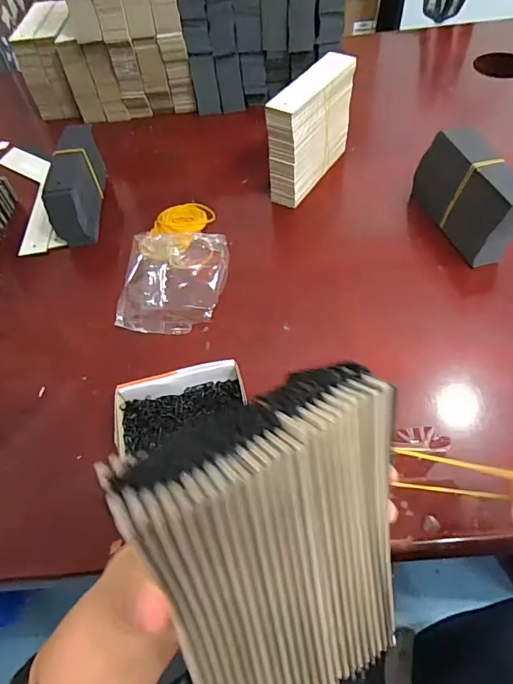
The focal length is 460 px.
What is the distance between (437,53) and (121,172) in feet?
2.848

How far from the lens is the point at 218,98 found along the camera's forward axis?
0.634 metres

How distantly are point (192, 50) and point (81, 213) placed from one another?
0.285 m

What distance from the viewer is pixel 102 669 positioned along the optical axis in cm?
21.6

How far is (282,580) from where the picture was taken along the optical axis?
185 millimetres

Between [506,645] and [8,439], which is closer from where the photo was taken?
[506,645]

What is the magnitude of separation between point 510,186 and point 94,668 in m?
0.452

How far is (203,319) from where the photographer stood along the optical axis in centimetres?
42.8

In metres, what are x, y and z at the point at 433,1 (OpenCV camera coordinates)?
(0.393, -0.756, 1.012)

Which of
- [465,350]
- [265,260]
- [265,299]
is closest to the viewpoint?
[465,350]

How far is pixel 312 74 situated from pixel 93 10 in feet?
0.944

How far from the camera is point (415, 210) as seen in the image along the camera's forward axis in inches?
19.92

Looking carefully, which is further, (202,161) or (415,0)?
(415,0)

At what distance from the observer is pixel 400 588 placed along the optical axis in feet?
2.902

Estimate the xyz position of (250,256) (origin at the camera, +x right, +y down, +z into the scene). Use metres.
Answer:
(-0.006, -0.096, 0.508)

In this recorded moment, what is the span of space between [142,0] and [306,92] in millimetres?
261

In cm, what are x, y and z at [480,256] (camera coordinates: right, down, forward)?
(21.2, -8.1, 43.2)

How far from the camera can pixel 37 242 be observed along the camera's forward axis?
0.507 m

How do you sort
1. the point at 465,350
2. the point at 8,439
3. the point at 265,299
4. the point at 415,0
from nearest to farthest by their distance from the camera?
the point at 465,350 → the point at 265,299 → the point at 8,439 → the point at 415,0

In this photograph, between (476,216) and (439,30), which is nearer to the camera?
(476,216)

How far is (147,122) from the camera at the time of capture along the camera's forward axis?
63.9cm

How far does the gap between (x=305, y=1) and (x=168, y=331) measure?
1.451 feet

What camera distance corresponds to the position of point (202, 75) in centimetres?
61.0
